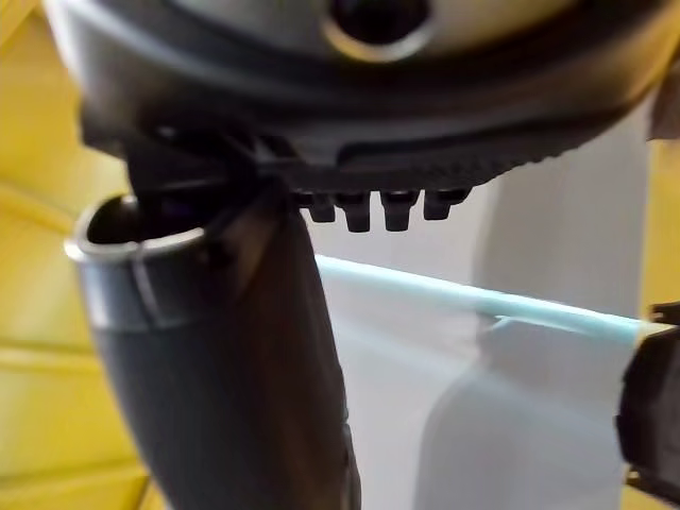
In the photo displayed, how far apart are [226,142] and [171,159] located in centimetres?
1.2

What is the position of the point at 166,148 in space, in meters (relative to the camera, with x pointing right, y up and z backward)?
(-0.035, 0.022, -0.062)

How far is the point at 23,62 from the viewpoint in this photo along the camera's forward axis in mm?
165

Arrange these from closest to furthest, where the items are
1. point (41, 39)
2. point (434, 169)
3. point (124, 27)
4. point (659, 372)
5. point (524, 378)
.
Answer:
point (124, 27) < point (434, 169) < point (659, 372) < point (41, 39) < point (524, 378)

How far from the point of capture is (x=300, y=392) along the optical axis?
6.8cm

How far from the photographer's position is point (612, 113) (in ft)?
0.21

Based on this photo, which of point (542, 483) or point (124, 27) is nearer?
point (124, 27)

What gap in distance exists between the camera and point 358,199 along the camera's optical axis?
0.14 metres

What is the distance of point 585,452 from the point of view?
20.8cm

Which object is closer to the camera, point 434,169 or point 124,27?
point 124,27

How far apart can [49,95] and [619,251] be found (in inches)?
13.99

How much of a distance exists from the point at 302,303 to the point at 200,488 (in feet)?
0.13

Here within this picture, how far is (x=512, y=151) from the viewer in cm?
7.1

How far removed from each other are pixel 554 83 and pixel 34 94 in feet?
0.78

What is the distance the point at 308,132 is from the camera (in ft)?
0.20

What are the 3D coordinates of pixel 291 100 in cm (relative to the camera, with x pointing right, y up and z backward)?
(-1.0, 2.8, -5.7)

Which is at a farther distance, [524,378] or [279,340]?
[524,378]

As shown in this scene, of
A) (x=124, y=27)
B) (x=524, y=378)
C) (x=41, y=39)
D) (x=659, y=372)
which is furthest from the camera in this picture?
(x=524, y=378)

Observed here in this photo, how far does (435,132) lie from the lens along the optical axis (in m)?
0.06

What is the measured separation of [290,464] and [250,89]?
75mm

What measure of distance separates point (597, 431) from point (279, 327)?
248mm

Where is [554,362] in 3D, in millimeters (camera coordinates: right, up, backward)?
(145, -72, -224)

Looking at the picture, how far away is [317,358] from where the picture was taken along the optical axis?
75 mm
